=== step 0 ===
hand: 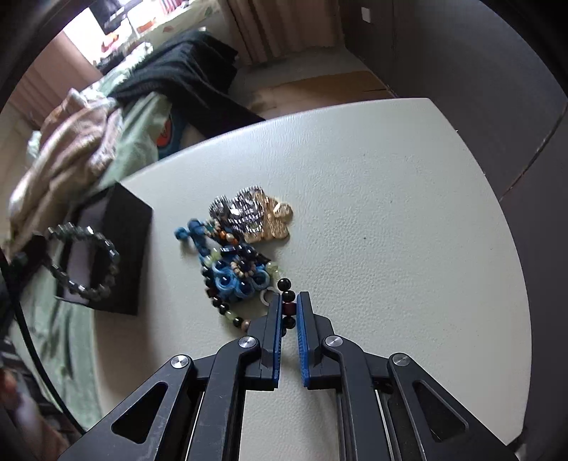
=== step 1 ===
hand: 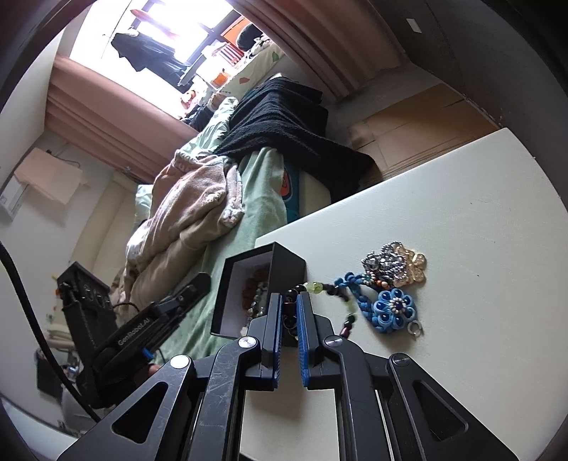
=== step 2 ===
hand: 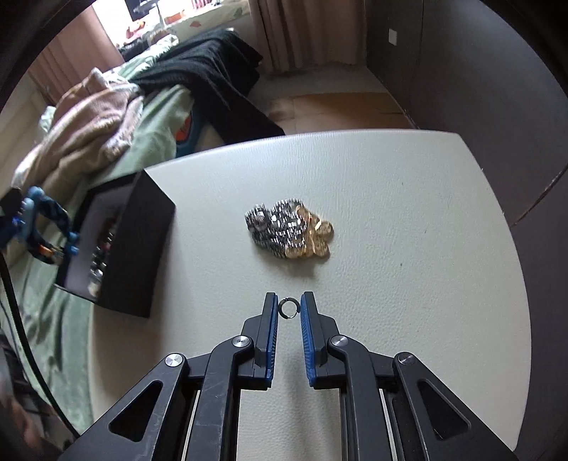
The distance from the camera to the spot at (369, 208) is 170 mm.
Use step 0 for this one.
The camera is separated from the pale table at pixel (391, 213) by 149 mm.
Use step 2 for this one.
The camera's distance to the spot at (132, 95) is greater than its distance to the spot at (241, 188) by 153 mm.
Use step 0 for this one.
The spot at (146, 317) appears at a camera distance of 168 mm.
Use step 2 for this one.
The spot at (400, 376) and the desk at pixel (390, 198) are 149 mm apart.
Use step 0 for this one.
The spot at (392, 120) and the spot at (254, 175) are 150 mm apart.
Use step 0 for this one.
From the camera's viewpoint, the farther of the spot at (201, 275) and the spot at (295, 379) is the spot at (201, 275).
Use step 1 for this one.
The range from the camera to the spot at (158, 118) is 1371 mm.
